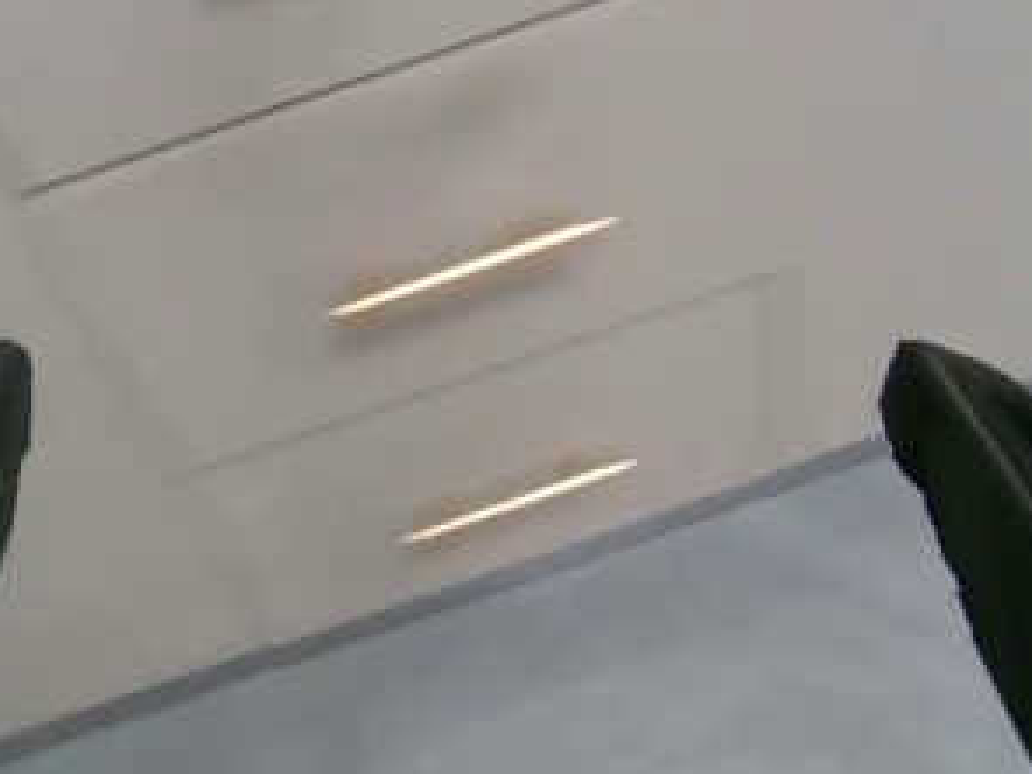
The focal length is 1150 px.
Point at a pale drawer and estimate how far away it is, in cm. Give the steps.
Pixel: (606, 117)
Edges: (107, 335), (796, 99)
Size in pixels = sqrt((796 - 107)^2 + (335 - 99)^2) = 728 px
Real size: about 40.9 cm
Distance from the camera = focal length * real size / size in pixels = 1150 * 40.9 / 728 = 64.6 cm
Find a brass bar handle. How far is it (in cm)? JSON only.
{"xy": [372, 299], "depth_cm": 65.6}
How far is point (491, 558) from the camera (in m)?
0.906
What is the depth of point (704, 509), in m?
0.913
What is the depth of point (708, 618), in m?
0.865
